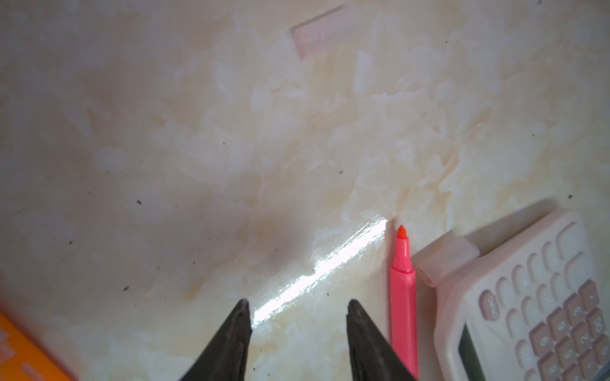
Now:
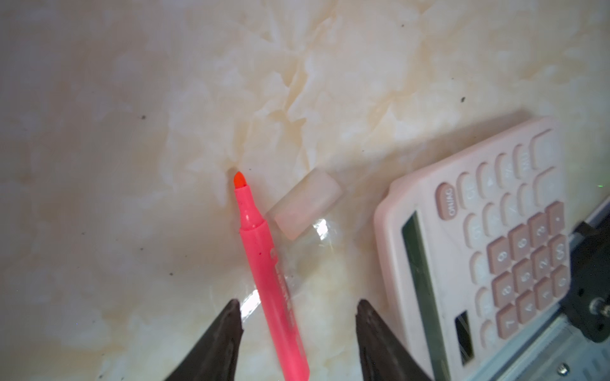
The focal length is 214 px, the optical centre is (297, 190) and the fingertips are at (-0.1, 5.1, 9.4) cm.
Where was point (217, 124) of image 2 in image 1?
[389, 185]
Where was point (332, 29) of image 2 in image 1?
[483, 130]
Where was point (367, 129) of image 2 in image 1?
[493, 207]
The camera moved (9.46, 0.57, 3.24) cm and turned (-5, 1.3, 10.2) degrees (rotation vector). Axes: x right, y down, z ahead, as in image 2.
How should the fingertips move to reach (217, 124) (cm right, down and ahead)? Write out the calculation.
Same point in image 1: (389, 185)
Lens distortion: small
Without the rotation = (389, 185) rotated by (5, -1.3, -10.2) degrees = (380, 151)
Parallax in x = 380 - 217 = 163 px
Pixels from centre = 380 - 297 = 83 px
Depth = (focal length * move right - pixels from centre * move ahead) / parallax = (214 * 9.46 - 83 * 3.24) / 163 = (2024.44 - 268.92) / 163 = 1755.52 / 163 = 10.8 cm
Right of the camera: about -4.0 cm
Down from the camera: about -3.1 cm
From the fingertips = (right, down, depth) - fingertips = (-4.0, -3.1, 10.8) - (-0.1, 5.1, 9.4) = (-3.9, -8.2, 1.4) cm
Is that point where the fingertips would close? no
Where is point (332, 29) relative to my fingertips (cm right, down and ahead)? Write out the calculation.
Same point in image 1: (483, 130)
Lens distortion: small
Without the rotation = (483, 130) rotated by (5, -1.3, -10.2) degrees = (466, 78)
Parallax in x = 466 - 332 = 134 px
Pixels from centre = 466 - 297 = 169 px
Depth = (focal length * move right - pixels from centre * move ahead) / parallax = (214 * 9.46 - 169 * 3.24) / 134 = (2024.44 - 547.56) / 134 = 1476.88 / 134 = 11.0 cm
Right of the camera: about 1.8 cm
Down from the camera: about -7.8 cm
From the fingertips = (right, down, depth) - fingertips = (1.8, -7.8, 11.0) - (-0.1, 5.1, 9.4) = (1.9, -12.9, 1.6) cm
Is that point where the fingertips would close? no
